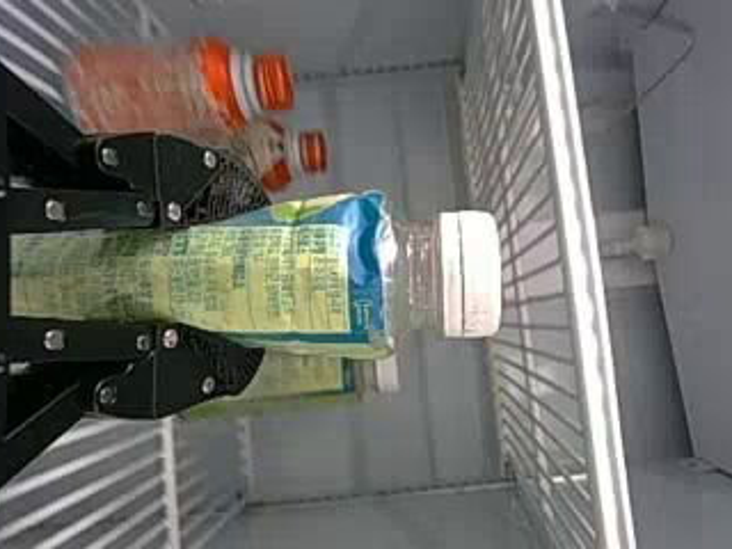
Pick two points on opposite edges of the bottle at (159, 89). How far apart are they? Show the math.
Actual size ≈ 13.0 cm
Opposite edges: (69, 96), (290, 80)
Size in pixels = √((290 − 69)² + (96 − 80)²) = 222 px
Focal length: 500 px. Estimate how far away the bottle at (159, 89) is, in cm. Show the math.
Depth = focal length × actual size / size in pixels = 500 × 13.0 / 222 = 29.3 cm
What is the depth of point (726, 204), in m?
0.422
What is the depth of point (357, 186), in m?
0.587
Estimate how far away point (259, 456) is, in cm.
55.4
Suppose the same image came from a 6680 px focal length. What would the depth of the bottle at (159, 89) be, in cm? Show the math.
Depth = focal length × actual size / size in pixels = 6680 × 13.0 / 222 = 391.2 cm
